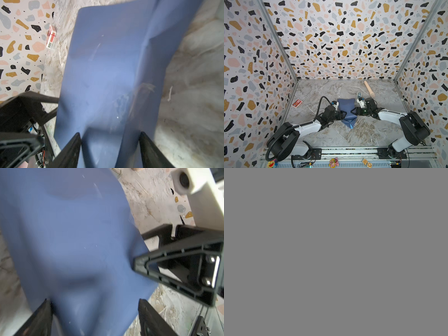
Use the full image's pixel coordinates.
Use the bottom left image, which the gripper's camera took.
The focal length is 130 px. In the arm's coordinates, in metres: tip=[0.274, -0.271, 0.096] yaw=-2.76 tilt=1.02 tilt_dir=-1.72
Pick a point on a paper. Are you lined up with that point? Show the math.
Paper: at (58, 225)
Where the gripper would land if it went straight down: (89, 309)
Offset right in the picture ≈ -0.029 m
Offset up in the picture ≈ 0.060 m
Picture right, in the arm's axes = (cos(yaw), sin(yaw)) = (cos(-2.76), sin(-2.76)) = (-0.928, -0.372)
Picture up, in the arm's axes = (-sin(yaw), cos(yaw)) = (0.372, -0.928)
Move = offset right * picture right + offset up * picture up = -0.029 * (-0.928, -0.372) + 0.060 * (0.372, -0.928) = (0.049, -0.045) m
Goal = tip + move = (0.274, -0.271) + (0.049, -0.045) = (0.323, -0.316) m
Distance to move = sqrt(0.049^2 + (-0.045)^2) = 0.067 m
Lined up (within 0.02 m)? 0.067 >= 0.02, so no
